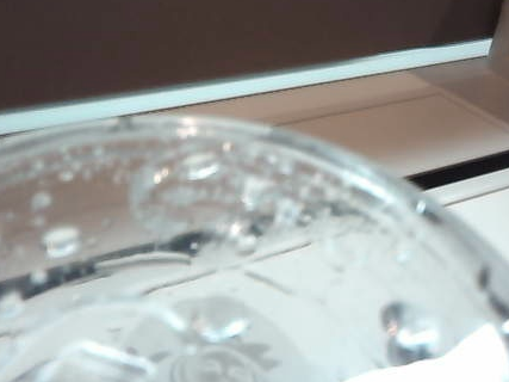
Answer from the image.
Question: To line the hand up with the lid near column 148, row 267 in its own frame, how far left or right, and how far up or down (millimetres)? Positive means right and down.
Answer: -26, 84

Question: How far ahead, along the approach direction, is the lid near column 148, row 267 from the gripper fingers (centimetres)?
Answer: 11.4

